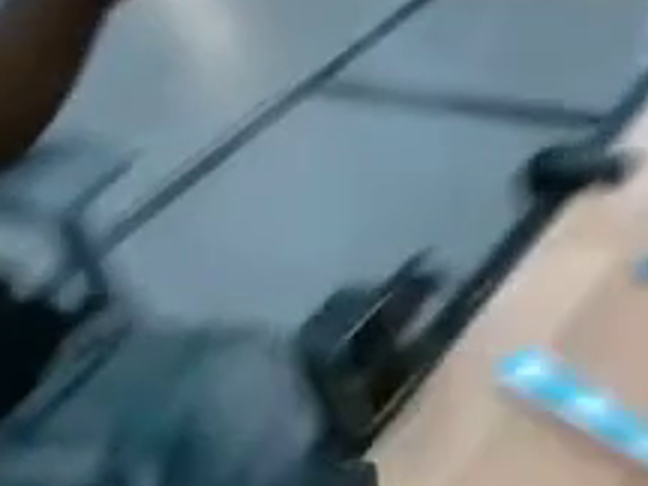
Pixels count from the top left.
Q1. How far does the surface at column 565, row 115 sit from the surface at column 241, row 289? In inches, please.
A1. About 32.3 in, straight-line.

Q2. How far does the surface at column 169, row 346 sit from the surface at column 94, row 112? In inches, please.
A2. About 88.9 in, straight-line.

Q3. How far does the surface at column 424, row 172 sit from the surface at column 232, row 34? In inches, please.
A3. About 46.3 in, straight-line.

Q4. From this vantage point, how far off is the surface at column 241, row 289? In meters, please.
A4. The camera is 2.010 m from the surface at column 241, row 289.

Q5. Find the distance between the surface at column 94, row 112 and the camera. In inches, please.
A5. Roughly 115.3 in.

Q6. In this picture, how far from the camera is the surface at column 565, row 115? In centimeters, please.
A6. It's roughly 217.8 cm from the lens.

